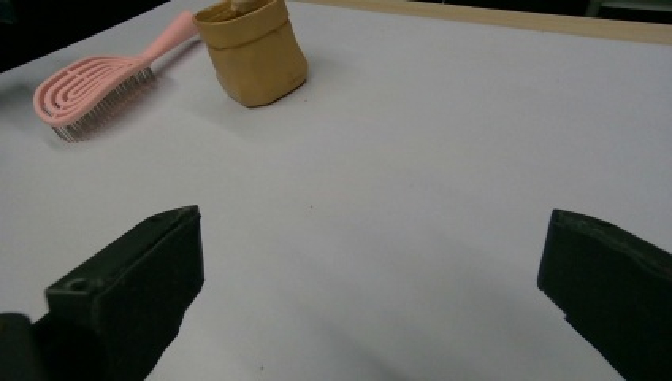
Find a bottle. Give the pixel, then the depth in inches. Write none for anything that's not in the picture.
none
